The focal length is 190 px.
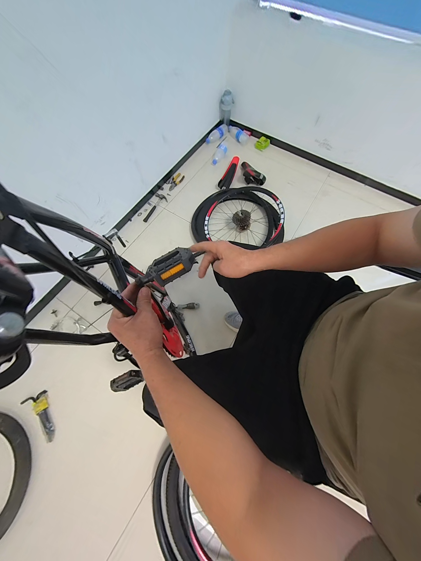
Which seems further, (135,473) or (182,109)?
(182,109)

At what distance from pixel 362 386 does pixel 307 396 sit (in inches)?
4.39

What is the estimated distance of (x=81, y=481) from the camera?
0.896m

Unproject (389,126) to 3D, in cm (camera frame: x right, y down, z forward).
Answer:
(100.9, -86.8, 107.7)

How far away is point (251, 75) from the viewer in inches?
47.48

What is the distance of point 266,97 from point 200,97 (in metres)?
0.449

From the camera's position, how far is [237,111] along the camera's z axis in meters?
1.413

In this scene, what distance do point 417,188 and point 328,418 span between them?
5.562 ft

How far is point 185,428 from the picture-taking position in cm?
24.8

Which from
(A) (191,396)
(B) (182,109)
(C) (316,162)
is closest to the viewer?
(A) (191,396)

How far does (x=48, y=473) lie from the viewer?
31.29 inches

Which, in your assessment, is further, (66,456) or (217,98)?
(217,98)

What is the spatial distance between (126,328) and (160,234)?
3.171ft

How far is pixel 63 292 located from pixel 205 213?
903 mm

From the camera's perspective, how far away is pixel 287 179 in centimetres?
133.3

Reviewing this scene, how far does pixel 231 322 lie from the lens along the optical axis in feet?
3.120

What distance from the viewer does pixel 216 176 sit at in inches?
54.81

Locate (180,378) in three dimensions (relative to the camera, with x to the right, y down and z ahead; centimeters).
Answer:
(-4.8, 15.6, 30.4)

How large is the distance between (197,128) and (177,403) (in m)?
1.678

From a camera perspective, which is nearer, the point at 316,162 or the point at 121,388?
the point at 121,388

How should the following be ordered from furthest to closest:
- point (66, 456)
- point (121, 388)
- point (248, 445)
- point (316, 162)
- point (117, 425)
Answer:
point (316, 162)
point (117, 425)
point (66, 456)
point (121, 388)
point (248, 445)

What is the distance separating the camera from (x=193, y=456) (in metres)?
0.226

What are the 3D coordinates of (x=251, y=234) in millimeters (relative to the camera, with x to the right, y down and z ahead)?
(235, -267, 1105)
